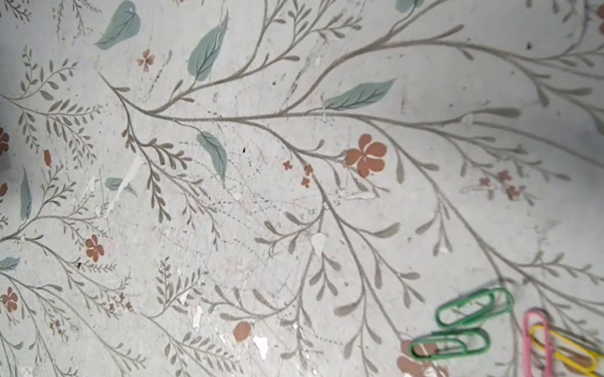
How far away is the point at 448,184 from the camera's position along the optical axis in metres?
0.178

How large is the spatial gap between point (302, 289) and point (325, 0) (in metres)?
0.112

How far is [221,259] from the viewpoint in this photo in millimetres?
224

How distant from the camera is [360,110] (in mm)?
192

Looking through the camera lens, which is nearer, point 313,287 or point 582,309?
point 582,309

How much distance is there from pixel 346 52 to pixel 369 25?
1.3 cm

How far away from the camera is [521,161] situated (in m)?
0.168

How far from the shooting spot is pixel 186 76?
22.9 cm

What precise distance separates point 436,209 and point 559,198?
3.9 cm

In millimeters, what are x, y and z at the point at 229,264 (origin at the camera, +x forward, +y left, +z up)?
(222, 35, -32)

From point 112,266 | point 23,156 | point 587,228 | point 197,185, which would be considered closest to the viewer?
point 587,228

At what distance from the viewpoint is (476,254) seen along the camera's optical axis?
17.5 centimetres

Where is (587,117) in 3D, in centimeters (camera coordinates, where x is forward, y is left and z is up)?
(15.9, -8.9, 2.1)

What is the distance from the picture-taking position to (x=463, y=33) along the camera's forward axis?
17.4 centimetres

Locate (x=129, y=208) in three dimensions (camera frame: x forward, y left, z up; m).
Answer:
(0.248, 0.092, -0.010)

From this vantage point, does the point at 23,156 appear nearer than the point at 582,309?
No

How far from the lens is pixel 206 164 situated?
0.740ft

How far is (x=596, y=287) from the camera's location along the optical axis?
16.0cm

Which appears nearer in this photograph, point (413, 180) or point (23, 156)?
point (413, 180)

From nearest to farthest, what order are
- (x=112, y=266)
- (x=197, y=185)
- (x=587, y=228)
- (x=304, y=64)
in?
(x=587, y=228) → (x=304, y=64) → (x=197, y=185) → (x=112, y=266)

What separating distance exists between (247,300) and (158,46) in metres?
0.124

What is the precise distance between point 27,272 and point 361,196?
222 mm

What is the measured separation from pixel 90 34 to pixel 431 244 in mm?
206
